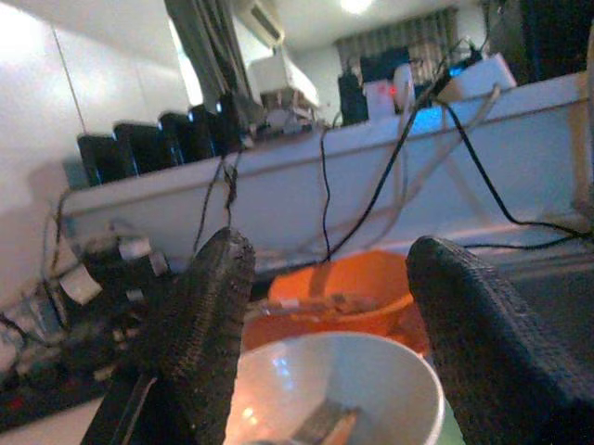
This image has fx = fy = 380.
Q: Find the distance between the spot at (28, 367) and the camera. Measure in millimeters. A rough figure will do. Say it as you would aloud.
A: four hundred thirty-nine millimetres
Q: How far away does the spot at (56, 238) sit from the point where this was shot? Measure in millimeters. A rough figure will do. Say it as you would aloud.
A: six hundred ninety-one millimetres
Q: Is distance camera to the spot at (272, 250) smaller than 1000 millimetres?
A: yes
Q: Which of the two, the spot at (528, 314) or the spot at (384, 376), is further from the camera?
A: the spot at (384, 376)
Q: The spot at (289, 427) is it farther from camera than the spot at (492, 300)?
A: yes
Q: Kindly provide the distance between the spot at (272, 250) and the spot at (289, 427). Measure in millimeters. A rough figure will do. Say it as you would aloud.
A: three hundred eighty-eight millimetres
